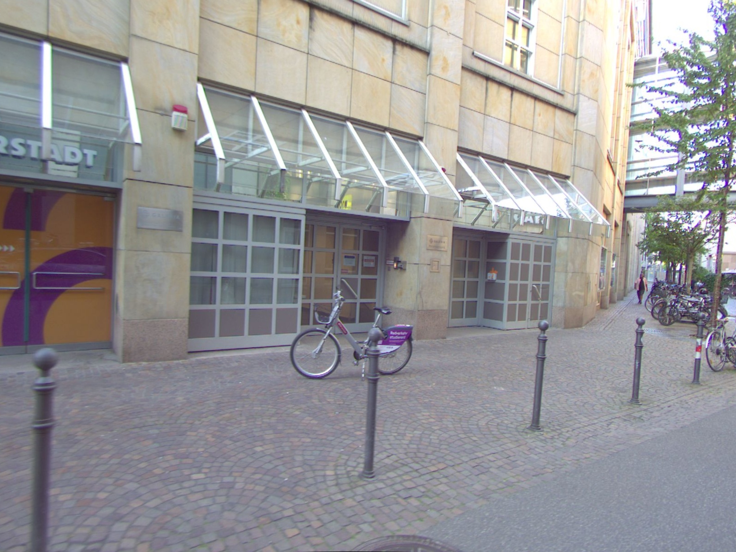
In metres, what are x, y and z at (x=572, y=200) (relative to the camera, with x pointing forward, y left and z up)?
(12.08, -5.37, 1.91)

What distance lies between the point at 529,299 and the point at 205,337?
8.46 m

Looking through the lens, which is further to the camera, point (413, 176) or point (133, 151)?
point (413, 176)

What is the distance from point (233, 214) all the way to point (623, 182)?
2437cm

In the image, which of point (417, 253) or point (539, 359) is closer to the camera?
point (539, 359)

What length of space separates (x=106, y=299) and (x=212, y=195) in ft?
7.11

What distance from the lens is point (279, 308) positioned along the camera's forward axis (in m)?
7.69

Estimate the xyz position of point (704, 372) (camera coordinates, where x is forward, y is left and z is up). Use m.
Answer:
(7.64, -5.57, -1.54)

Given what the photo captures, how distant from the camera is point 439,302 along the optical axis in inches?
373

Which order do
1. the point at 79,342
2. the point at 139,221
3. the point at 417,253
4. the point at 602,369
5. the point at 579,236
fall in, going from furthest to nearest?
the point at 579,236
the point at 417,253
the point at 602,369
the point at 79,342
the point at 139,221

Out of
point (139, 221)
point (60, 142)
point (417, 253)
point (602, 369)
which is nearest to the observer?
point (60, 142)

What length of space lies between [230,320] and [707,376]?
7.76 metres

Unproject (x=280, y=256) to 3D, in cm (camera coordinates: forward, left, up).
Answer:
(783, 152, 33)

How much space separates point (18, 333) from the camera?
6.14 meters

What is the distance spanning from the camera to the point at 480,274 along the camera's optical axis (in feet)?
38.9

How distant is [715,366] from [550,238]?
502 centimetres

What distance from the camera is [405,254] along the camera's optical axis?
9209 millimetres

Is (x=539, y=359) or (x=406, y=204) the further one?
(x=406, y=204)

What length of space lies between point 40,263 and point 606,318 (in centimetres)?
1463

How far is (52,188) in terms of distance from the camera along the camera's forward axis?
626 centimetres

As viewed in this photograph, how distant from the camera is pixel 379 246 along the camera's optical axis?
9866 millimetres

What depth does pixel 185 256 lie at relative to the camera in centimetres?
690

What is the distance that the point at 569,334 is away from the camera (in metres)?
10.7
